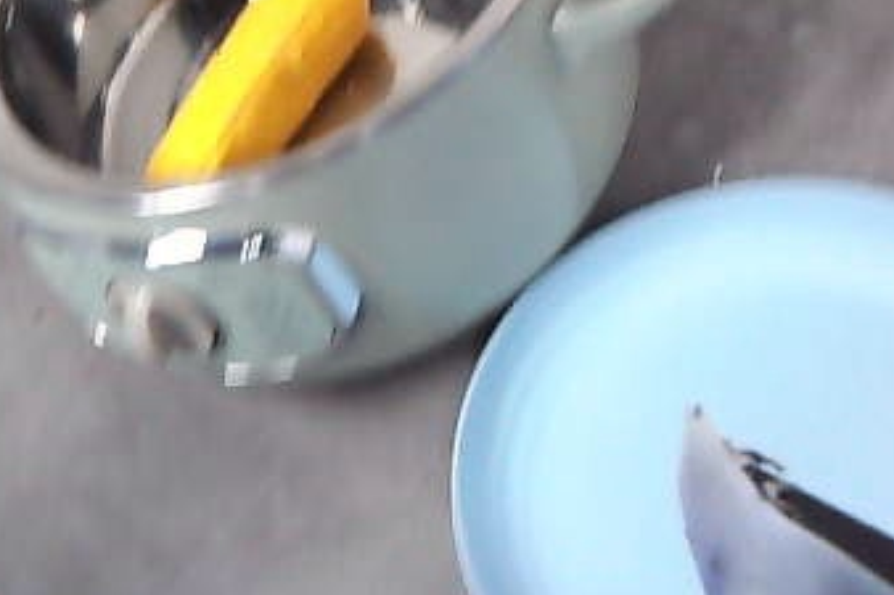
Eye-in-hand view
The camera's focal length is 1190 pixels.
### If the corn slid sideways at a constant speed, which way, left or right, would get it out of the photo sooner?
Left.

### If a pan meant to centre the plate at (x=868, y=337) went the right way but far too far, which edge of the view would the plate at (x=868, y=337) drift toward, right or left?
Left.

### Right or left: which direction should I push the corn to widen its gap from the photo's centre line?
Left.

